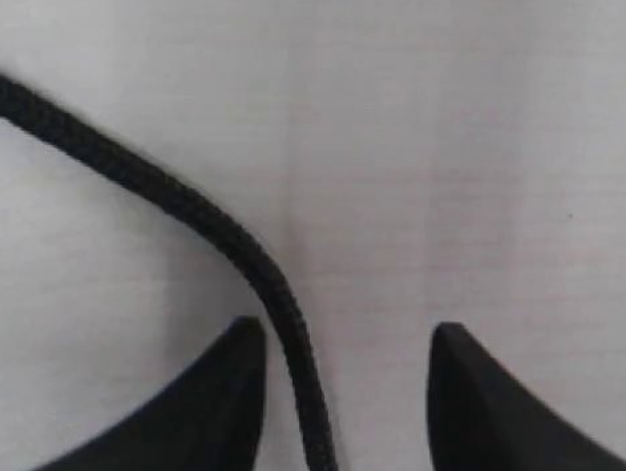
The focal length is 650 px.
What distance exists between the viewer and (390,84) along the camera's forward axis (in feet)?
0.439

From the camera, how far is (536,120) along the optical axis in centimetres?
14.1

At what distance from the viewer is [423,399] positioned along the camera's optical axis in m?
0.151

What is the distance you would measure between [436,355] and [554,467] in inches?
1.60

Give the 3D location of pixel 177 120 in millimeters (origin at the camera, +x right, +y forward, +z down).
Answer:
(-27, 128, -23)

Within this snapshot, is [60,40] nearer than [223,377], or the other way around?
[223,377]

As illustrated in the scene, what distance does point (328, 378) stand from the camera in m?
0.146

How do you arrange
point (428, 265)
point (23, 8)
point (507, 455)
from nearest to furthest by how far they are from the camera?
1. point (507, 455)
2. point (23, 8)
3. point (428, 265)

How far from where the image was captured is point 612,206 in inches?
5.86

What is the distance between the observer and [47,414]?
0.137 meters

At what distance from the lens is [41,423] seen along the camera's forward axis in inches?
5.40

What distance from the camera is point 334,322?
143mm

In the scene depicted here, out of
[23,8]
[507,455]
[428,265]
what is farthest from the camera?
[428,265]

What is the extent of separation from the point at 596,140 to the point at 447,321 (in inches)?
2.06

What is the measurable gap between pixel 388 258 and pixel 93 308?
2.42 inches

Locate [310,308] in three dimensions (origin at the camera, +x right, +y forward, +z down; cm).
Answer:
(-0.1, 14.2, 1.6)

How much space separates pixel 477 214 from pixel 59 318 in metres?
0.090

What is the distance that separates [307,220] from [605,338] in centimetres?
7.8

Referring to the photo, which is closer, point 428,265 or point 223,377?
point 223,377

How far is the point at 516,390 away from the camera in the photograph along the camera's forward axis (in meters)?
0.092

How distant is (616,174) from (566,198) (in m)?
0.013

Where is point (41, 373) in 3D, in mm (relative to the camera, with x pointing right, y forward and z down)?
(-54, 135, 27)

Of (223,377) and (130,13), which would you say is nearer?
(223,377)
